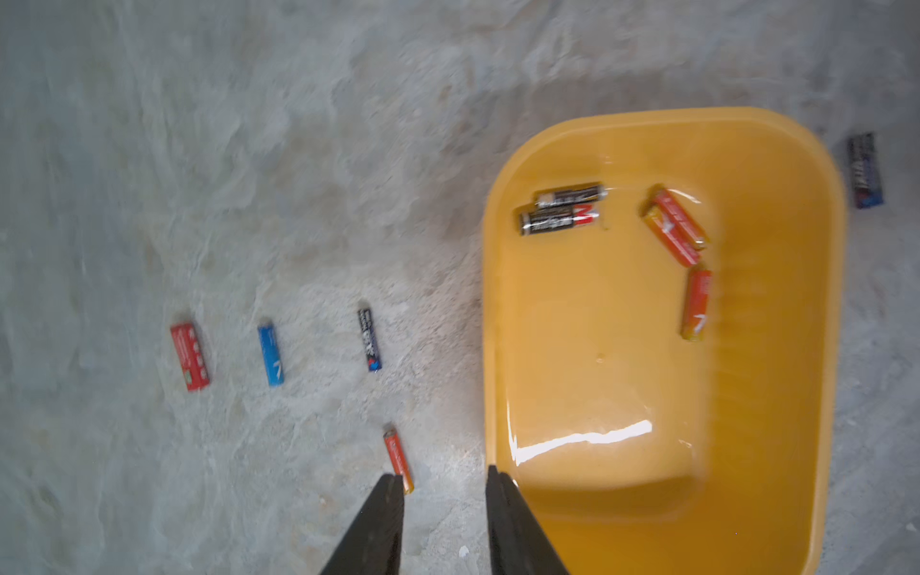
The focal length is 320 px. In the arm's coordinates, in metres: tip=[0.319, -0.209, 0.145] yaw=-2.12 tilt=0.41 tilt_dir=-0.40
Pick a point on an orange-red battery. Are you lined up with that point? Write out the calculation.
Orange-red battery: at (394, 448)
Where the gripper would land: (461, 361)
Gap right in the image ≈ -0.047 m
Gap up in the image ≈ -0.057 m
Image right, in the arm's axes = (cos(yaw), sin(yaw)) = (cos(-2.12), sin(-2.12)) = (-0.522, -0.853)
Image up, in the arm's axes = (-sin(yaw), cos(yaw)) = (0.853, -0.522)
Move = gap right × image right + gap up × image up = -0.047 × (-0.522, -0.853) + (-0.057) × (0.853, -0.522) = (-0.024, 0.070) m
New position = tip + move = (0.319, -0.209) + (-0.024, 0.070) = (0.295, -0.139) m
Length of the move = √((-0.024)² + 0.070²) = 0.074 m
Lined up (within 0.02 m)? 0.074 ≥ 0.02, so no
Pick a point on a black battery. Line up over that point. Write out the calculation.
Black battery: at (567, 216)
Where the gripper would land: (461, 361)
Gap right in the image ≈ 0.067 m
Gap up in the image ≈ 0.091 m
Image right, in the arm's axes = (cos(yaw), sin(yaw)) = (cos(-2.12), sin(-2.12)) = (-0.522, -0.853)
Image up, in the arm's axes = (-sin(yaw), cos(yaw)) = (0.853, -0.522)
Move = gap right × image right + gap up × image up = 0.067 × (-0.522, -0.853) + 0.091 × (0.853, -0.522) = (0.043, -0.105) m
New position = tip + move = (0.319, -0.209) + (0.043, -0.105) = (0.362, -0.314) m
Length of the move = √(0.043² + (-0.105)²) = 0.113 m
Already lined up (within 0.02 m)? 0.113 ≥ 0.02, so no
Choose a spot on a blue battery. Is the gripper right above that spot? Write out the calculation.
Blue battery: at (266, 330)
Where the gripper would land: (461, 361)
Gap right in the image ≈ -0.138 m
Gap up in the image ≈ 0.021 m
Image right, in the arm's axes = (cos(yaw), sin(yaw)) = (cos(-2.12), sin(-2.12)) = (-0.522, -0.853)
Image up, in the arm's axes = (-sin(yaw), cos(yaw)) = (0.853, -0.522)
Move = gap right × image right + gap up × image up = -0.138 × (-0.522, -0.853) + 0.021 × (0.853, -0.522) = (0.090, 0.107) m
New position = tip + move = (0.319, -0.209) + (0.090, 0.107) = (0.409, -0.102) m
Length of the move = √(0.090² + 0.107²) = 0.140 m
Lined up (within 0.02 m)? 0.140 ≥ 0.02, so no
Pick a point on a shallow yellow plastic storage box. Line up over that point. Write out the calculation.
Shallow yellow plastic storage box: at (659, 442)
Where the gripper would land: (461, 361)
Gap right in the image ≈ 0.135 m
Gap up in the image ≈ -0.049 m
Image right, in the arm's axes = (cos(yaw), sin(yaw)) = (cos(-2.12), sin(-2.12)) = (-0.522, -0.853)
Image up, in the arm's axes = (-sin(yaw), cos(yaw)) = (0.853, -0.522)
Move = gap right × image right + gap up × image up = 0.135 × (-0.522, -0.853) + (-0.049) × (0.853, -0.522) = (-0.112, -0.090) m
New position = tip + move = (0.319, -0.209) + (-0.112, -0.090) = (0.207, -0.299) m
Length of the move = √((-0.112)² + (-0.090)²) = 0.144 m
Already lined up (within 0.02 m)? 0.144 ≥ 0.02, so no
